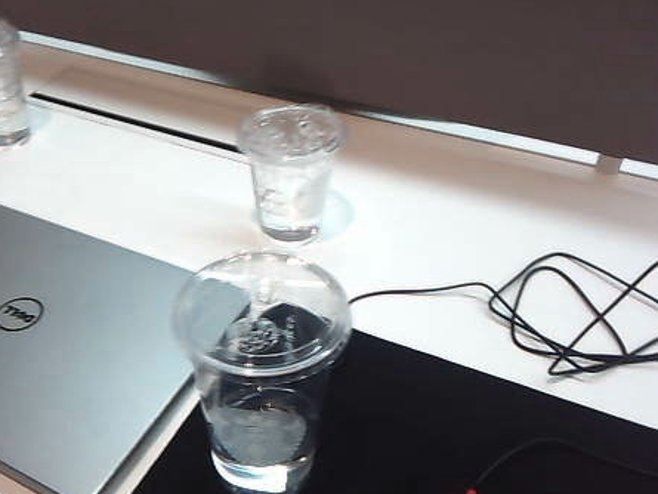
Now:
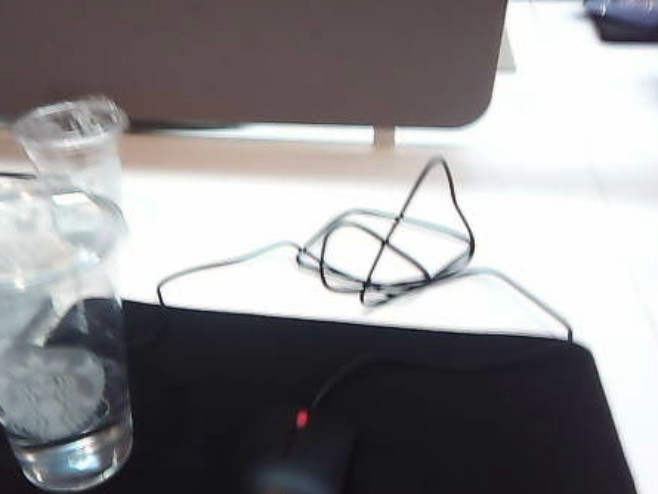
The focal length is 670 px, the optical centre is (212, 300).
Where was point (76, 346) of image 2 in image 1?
[288, 411]
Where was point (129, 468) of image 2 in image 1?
[306, 493]
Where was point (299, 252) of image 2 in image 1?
[493, 296]
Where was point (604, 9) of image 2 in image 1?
out of view
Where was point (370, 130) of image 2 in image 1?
[594, 154]
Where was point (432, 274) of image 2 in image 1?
[629, 350]
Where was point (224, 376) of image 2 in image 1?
[400, 421]
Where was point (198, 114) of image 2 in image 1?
[413, 106]
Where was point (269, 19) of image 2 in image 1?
[513, 28]
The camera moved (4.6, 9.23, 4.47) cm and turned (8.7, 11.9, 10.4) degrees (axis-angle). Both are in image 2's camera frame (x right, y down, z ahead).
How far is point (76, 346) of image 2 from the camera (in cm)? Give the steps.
In image 1: (288, 411)
Lens distortion: small
With the camera's turn undone = (288, 411) rotated by (-8.7, -11.9, -10.4) degrees = (178, 515)
Parallax in y = 515 - 346 = 169 px
Pixels from centre = 515 - 300 = 215 px
Depth = (focal length × move down - pixels from centre × move ahead) / parallax = (670 × 9.23 - 215 × 4.47) / 169 = (6184.1 - 961.05) / 169 = 5223.05 / 169 = 30.9 cm
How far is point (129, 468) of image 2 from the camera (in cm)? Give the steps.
In image 1: (306, 493)
Lens distortion: small
With the camera's turn undone = (306, 493) rotated by (-8.7, -11.9, -10.4) degrees = (212, 597)
Parallax in y = 597 - 468 = 129 px
Pixels from centre = 597 - 300 = 297 px
Depth = (focal length × move down - pixels from centre × move ahead) / parallax = (670 × 9.23 - 297 × 4.47) / 129 = (6184.1 - 1327.59) / 129 = 4856.51 / 129 = 37.6 cm
